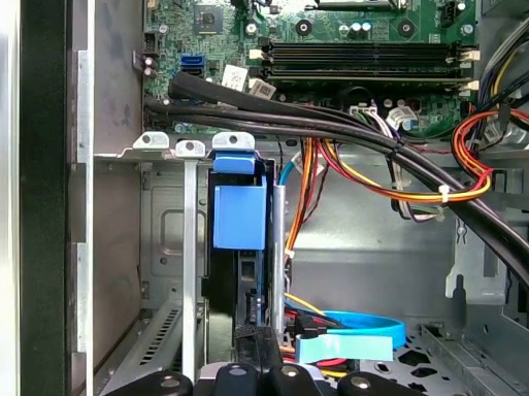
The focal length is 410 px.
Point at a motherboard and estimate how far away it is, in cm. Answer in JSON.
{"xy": [339, 19], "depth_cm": 30.0}
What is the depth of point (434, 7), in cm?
29.6
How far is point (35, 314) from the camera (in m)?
0.157
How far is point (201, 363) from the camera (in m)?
0.177
